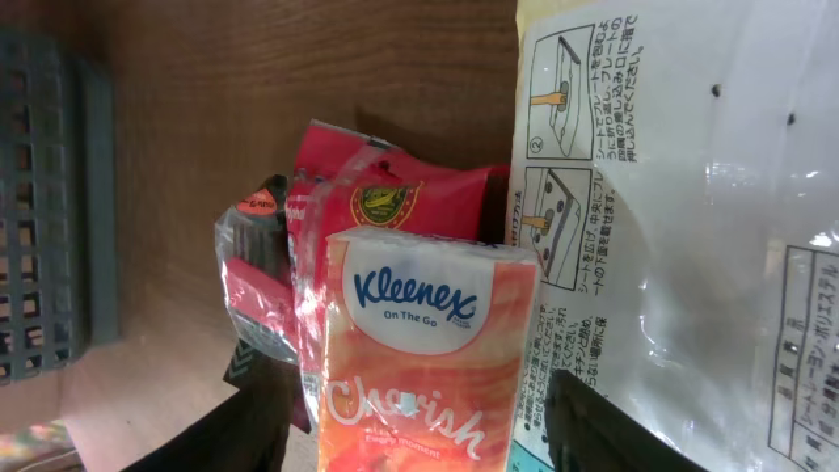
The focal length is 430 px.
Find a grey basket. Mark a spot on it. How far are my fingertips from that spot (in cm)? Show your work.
Where the fingertips would meet: pixel (414, 390), depth ≈ 9.5 cm
Grey basket: pixel (57, 118), depth ≈ 42.6 cm
Forward = object depth - fingertip depth = 42.6 - 9.5 = 33.1 cm
Right of the fingertips ≈ -36.3 cm
Down from the fingertips ≈ -15.2 cm
Total distance = sqrt(forward^2 + right^2 + down^2) = sqrt(33.1^2 + (-36.3)^2 + (-15.2)^2) = 51.4 cm
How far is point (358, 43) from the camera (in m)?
0.21
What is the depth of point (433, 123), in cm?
17.8
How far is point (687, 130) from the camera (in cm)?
8.0
